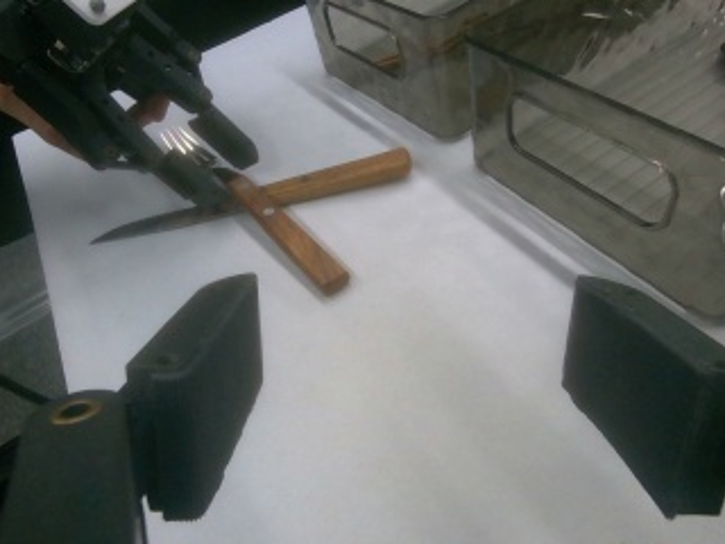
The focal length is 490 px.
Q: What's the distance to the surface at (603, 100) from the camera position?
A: 17.6 cm
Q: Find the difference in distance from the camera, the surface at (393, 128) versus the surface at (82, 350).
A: 6.8 cm
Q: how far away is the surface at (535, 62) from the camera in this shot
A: 26.2 cm
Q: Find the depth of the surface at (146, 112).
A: 29.5 cm
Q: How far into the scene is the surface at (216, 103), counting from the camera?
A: 39.1 cm
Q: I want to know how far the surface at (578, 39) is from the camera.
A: 27.3 cm
